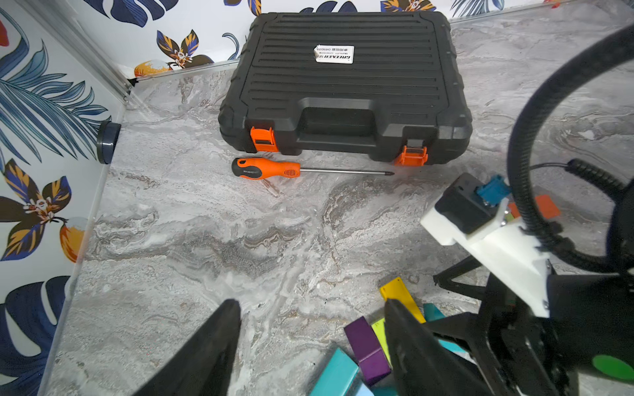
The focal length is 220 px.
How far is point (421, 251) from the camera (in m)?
0.303
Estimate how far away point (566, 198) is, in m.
0.315
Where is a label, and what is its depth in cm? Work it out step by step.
Pixel: (329, 54)
Opposite edges: (314, 54), (353, 54)
Apparent span = 353 - 314 = 39 px
Real span: about 6.5 cm
Distance = focal length * real span / apparent span = 220 * 6.5 / 39 = 36.7 cm
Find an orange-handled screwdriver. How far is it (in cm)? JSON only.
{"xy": [249, 168], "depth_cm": 34.9}
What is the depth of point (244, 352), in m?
0.272
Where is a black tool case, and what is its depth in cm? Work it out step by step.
Pixel: (377, 105)
Opposite edges: (232, 77), (462, 89)
Apparent span = sqrt((462 - 232)^2 + (89 - 77)^2) = 230 px
Real span: about 35.6 cm
Distance = focal length * real span / apparent span = 220 * 35.6 / 230 = 34.1 cm
